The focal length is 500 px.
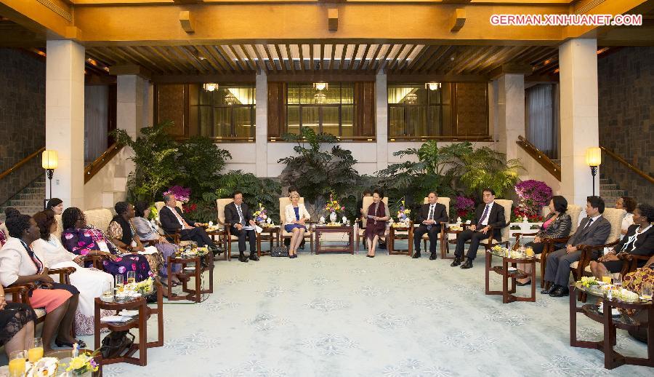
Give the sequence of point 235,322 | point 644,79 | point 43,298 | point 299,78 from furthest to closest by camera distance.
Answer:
point 299,78 > point 644,79 > point 235,322 > point 43,298

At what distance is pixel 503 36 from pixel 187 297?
24.1ft

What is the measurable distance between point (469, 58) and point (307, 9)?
5.20 m

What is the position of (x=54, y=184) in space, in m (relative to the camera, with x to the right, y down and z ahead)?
(-5.10, -0.07, 9.41)

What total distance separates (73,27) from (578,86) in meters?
9.51

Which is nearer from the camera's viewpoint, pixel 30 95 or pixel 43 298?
pixel 43 298

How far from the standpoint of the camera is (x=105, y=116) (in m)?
16.4

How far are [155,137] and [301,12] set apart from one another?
220 inches

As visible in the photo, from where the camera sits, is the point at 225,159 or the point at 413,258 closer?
the point at 413,258

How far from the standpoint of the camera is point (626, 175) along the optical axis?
1271cm

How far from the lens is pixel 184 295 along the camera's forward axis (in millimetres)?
6230

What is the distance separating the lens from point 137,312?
4648mm

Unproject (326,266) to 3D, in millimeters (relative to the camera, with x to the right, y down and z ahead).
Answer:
(-6, 1359, 8750)

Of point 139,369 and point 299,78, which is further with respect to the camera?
point 299,78

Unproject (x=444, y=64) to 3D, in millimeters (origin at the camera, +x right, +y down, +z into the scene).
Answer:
(3200, -3379, 13711)

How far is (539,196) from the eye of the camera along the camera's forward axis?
1208cm

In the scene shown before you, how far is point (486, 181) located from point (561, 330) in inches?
311

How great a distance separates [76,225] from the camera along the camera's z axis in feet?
18.6

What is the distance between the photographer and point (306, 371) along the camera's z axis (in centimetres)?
389

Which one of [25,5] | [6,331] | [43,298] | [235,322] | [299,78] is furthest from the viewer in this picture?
[299,78]

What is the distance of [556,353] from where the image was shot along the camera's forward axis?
4.26 m

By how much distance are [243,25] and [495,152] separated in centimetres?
776

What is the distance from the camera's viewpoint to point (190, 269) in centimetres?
787
